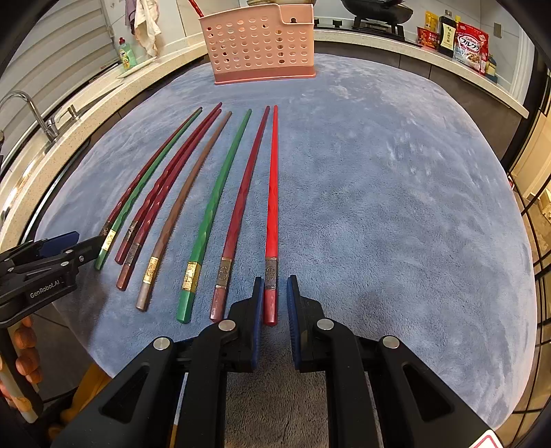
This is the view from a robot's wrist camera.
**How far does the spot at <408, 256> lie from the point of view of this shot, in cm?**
12.3 cm

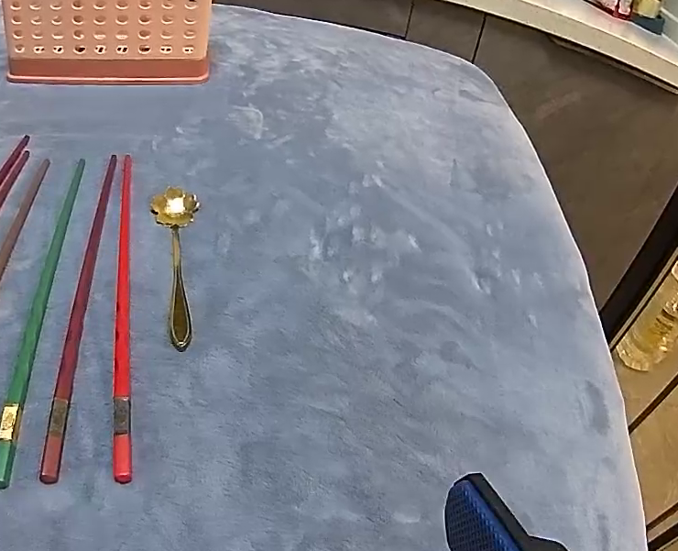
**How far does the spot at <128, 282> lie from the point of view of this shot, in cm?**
29.2 cm

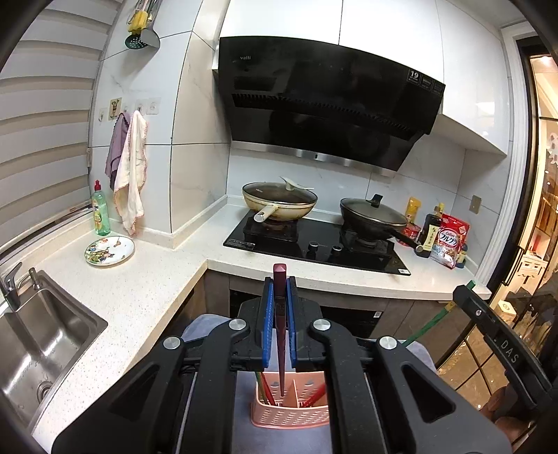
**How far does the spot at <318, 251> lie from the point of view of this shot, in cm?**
83.7 cm

